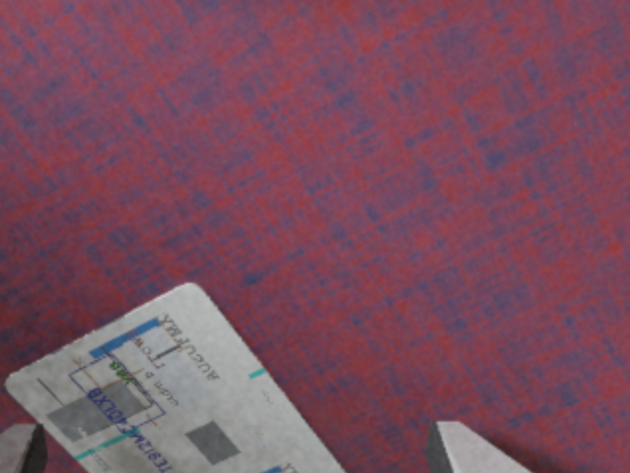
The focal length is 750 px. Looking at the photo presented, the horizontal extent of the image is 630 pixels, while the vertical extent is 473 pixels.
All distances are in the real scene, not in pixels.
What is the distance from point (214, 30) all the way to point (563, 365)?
0.352 feet

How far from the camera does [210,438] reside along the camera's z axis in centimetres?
17.9

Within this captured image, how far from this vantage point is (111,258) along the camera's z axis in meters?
0.15

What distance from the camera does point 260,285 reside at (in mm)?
159

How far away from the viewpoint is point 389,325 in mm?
166

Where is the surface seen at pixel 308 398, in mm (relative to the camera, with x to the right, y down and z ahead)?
(-2, 37, 175)

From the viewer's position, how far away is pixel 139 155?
5.59 inches

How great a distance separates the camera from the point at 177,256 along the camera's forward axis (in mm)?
154

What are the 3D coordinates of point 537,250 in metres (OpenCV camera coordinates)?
(0.045, 0.003, 0.158)

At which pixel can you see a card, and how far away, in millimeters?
[193, 436], 179 millimeters

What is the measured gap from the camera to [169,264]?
0.508 feet

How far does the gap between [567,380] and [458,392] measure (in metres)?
0.02

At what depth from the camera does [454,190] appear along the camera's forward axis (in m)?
0.15
